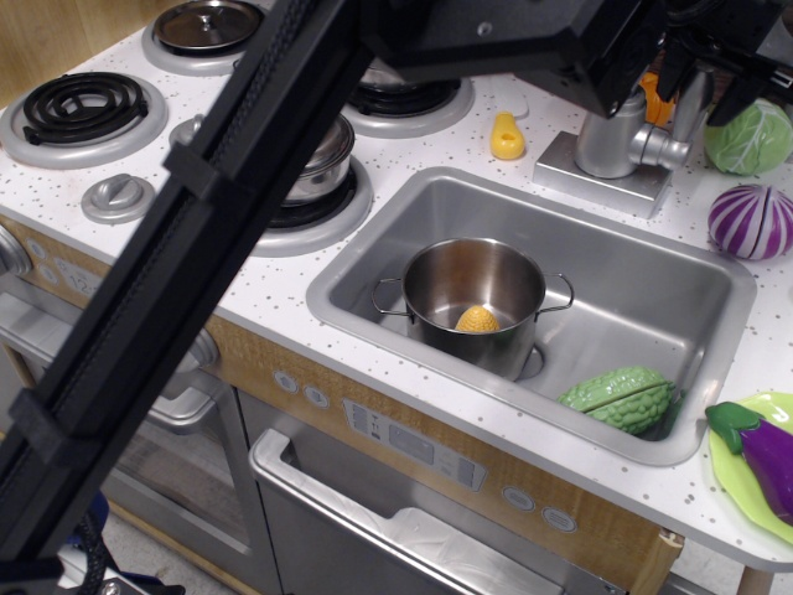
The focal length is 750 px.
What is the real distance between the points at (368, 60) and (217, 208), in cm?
5.3
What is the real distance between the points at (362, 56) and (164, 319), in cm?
8.1
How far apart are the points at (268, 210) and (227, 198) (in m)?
0.01
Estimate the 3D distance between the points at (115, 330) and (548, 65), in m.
0.12
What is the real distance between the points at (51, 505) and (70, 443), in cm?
2.0
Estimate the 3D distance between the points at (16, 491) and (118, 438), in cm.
2.6
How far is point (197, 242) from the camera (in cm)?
17.9
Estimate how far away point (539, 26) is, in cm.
16.7
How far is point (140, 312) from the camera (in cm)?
17.9
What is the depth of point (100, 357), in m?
0.18
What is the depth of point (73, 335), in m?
0.19
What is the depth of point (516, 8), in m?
0.17
